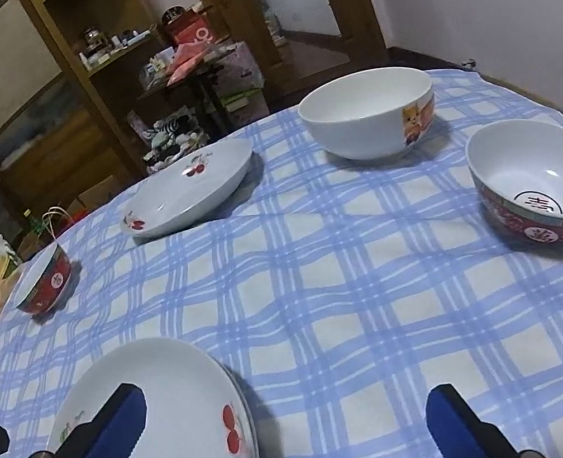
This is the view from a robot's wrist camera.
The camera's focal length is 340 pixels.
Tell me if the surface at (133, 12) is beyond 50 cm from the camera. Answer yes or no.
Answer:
yes
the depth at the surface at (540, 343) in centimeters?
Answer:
13.9
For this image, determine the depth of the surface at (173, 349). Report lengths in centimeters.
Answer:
20.5
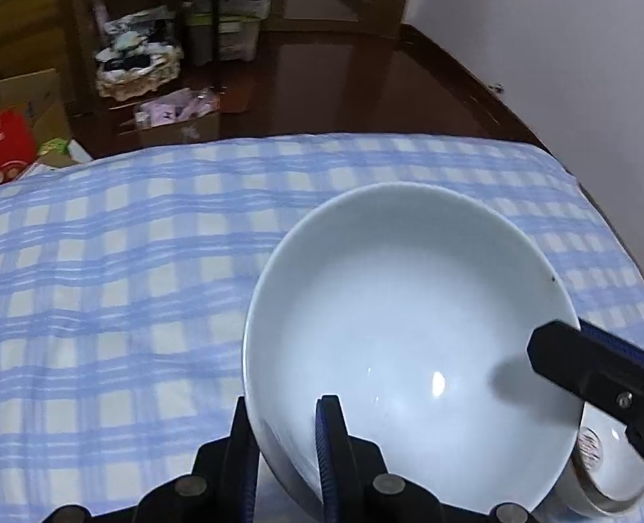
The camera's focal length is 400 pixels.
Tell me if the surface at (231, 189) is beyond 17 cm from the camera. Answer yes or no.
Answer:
yes
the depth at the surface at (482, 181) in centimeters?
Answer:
48.9
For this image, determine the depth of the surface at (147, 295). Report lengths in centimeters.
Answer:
32.7
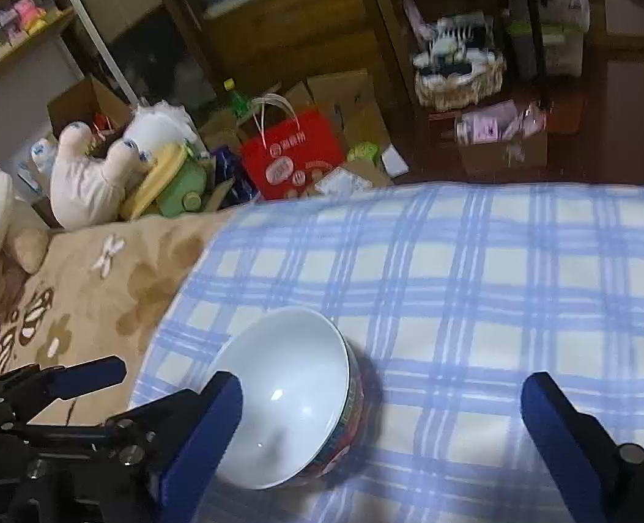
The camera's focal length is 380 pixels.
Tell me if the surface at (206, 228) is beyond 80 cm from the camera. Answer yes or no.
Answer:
no
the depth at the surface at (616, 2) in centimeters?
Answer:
98.6
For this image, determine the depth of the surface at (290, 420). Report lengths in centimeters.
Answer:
23.1
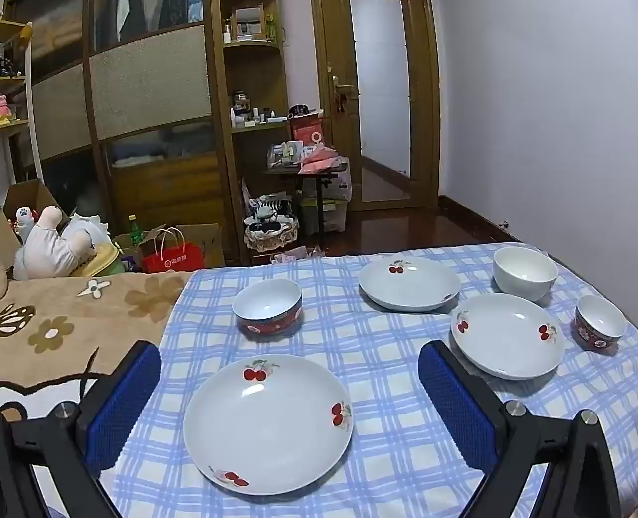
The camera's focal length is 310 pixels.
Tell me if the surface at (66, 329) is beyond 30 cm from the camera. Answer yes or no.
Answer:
yes
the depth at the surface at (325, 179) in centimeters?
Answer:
147.9
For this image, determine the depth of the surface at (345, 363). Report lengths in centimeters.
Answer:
39.0
